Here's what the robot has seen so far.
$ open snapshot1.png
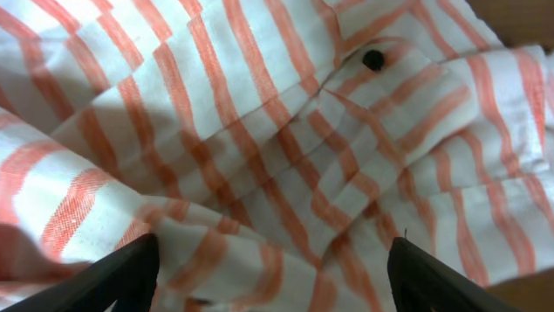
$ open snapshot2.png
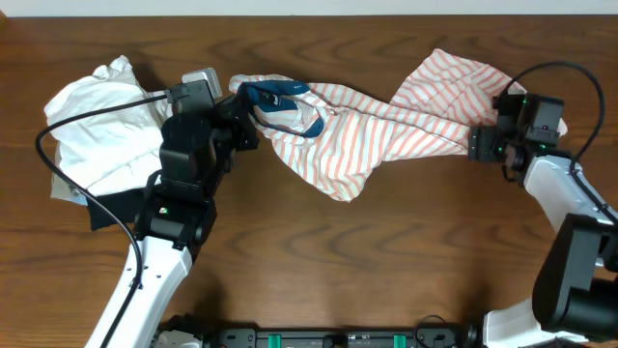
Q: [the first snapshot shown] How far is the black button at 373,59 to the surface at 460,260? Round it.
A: About 12 cm
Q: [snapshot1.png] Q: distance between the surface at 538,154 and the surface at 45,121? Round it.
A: About 28 cm
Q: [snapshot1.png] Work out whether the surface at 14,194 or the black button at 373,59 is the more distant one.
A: The black button at 373,59
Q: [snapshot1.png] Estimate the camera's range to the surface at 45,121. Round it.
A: About 15 cm
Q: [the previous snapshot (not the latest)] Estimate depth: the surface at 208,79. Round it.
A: About 16 cm
